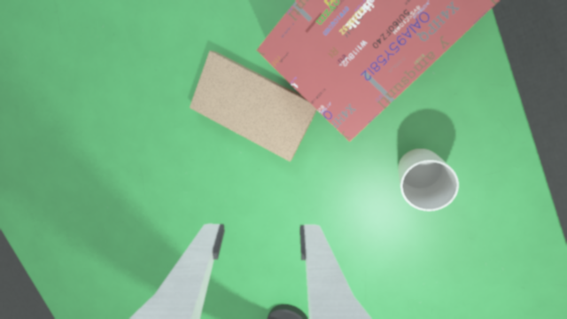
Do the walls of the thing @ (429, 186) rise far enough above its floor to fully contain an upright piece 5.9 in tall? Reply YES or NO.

NO

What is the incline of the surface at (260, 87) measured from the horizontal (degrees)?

~0°

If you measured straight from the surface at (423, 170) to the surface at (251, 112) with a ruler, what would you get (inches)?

~11.8 in

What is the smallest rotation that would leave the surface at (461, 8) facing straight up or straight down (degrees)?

~0°

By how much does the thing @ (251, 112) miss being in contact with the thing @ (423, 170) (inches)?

~6.2 in

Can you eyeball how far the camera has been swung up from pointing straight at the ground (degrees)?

~21°

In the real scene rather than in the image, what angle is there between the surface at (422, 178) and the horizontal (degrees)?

~0°

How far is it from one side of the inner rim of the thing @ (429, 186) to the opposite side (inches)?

~2.8 in

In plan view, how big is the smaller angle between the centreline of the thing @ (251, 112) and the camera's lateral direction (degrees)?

~25°

